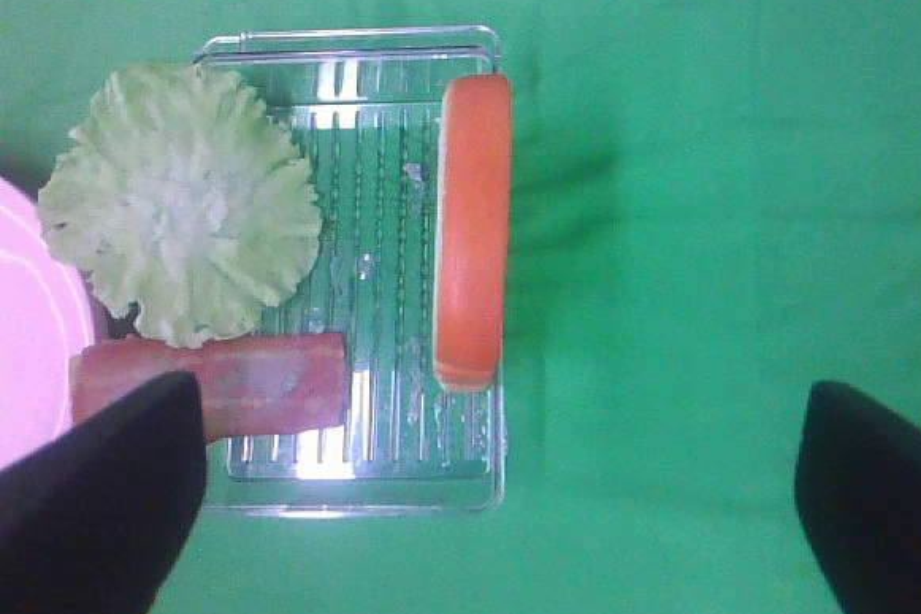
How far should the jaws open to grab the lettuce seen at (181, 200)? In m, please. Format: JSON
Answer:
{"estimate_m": 0.11}
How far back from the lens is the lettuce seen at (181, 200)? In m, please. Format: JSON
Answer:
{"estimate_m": 0.32}
